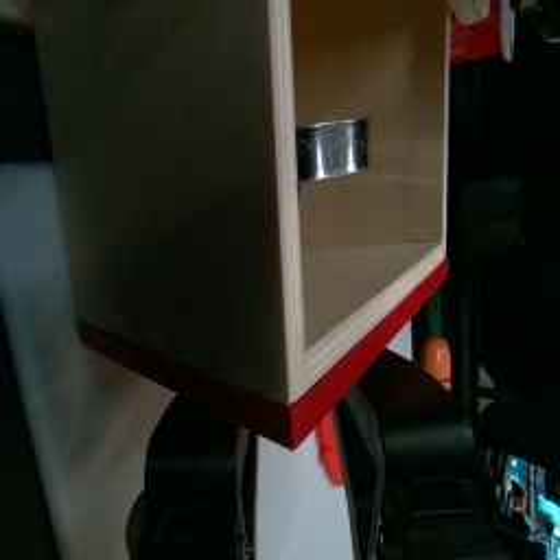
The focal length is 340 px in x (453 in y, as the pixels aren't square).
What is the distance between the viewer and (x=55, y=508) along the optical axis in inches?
4.53

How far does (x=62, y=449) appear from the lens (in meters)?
0.115

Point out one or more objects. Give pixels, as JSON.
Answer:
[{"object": "metal cutter", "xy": [333, 149]}]
